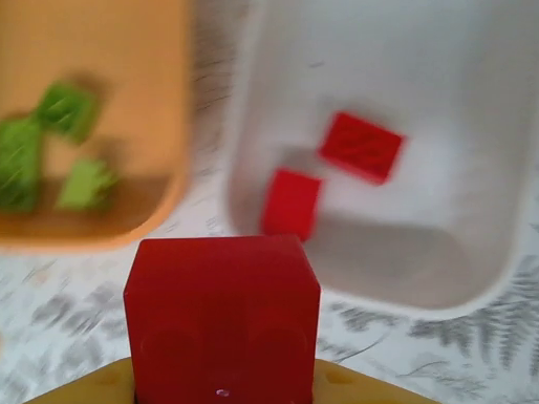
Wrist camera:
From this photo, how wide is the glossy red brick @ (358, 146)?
0.045 m
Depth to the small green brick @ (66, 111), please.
0.272 m
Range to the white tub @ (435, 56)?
0.284 m
